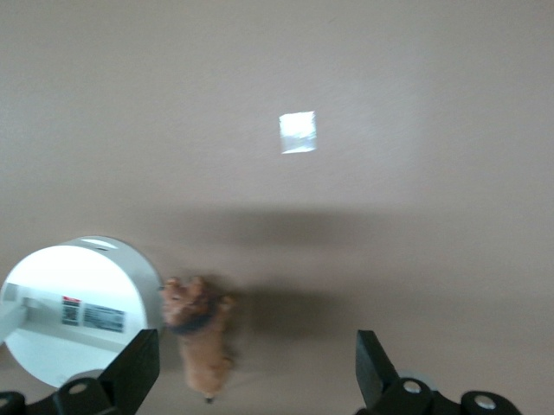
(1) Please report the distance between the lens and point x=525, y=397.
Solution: I'd say 27.1 cm.
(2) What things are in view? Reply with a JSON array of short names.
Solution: ["white round object", "reddish-brown animal-like figure", "shiny square patch", "black gripper fingers"]
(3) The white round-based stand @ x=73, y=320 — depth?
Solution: Roughly 26.5 cm from the viewpoint.
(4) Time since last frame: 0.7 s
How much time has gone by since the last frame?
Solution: It has been 0.7 s since the last frame.
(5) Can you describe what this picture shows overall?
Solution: The view shows a plain greyish-beige surface with a white round object and a reddish-brown animal-like figure next to it. A small shiny square patch is on the surface, and two black gripper fingers reach in from the bottom edge. Soft shadows fall across the surface.
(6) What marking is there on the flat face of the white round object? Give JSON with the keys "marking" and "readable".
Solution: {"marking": "printed labels with small text", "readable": false}
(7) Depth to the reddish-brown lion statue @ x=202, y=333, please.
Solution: 22.8 cm, roughly.
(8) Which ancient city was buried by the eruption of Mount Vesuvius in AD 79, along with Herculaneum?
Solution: Pompeii
